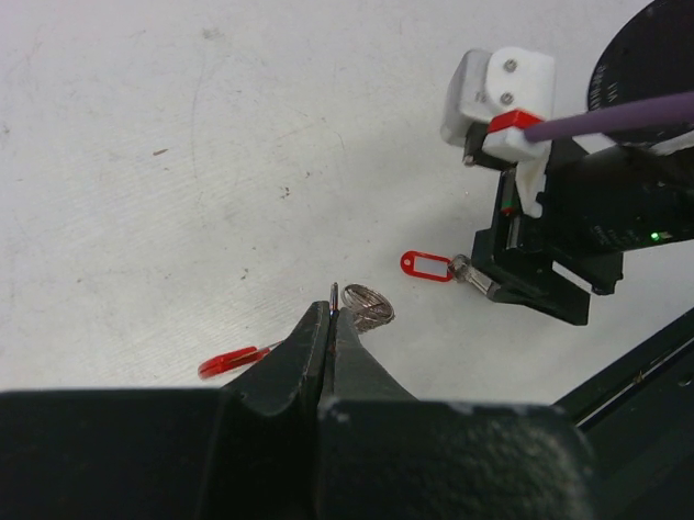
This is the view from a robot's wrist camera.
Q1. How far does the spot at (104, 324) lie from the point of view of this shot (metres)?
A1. It's 0.326 metres away.

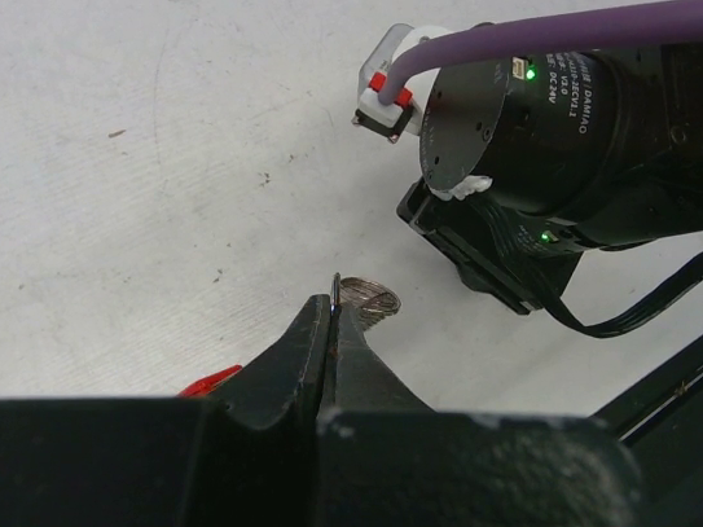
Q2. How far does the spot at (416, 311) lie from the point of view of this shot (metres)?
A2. It's 0.368 metres away.

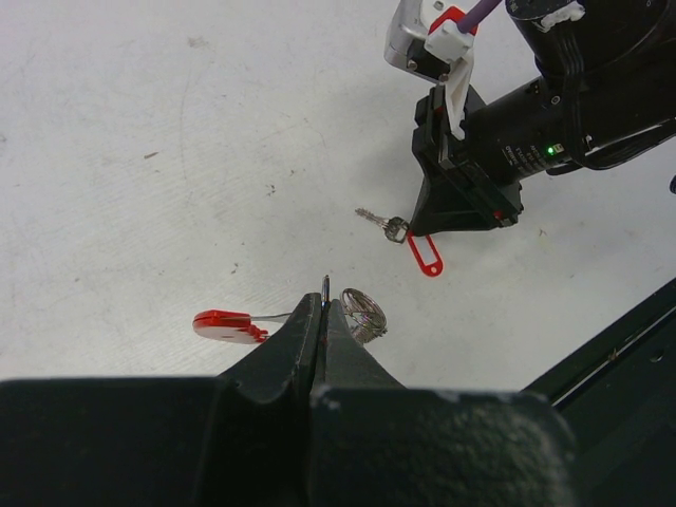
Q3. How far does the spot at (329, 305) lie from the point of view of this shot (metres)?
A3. It's 0.133 metres away.

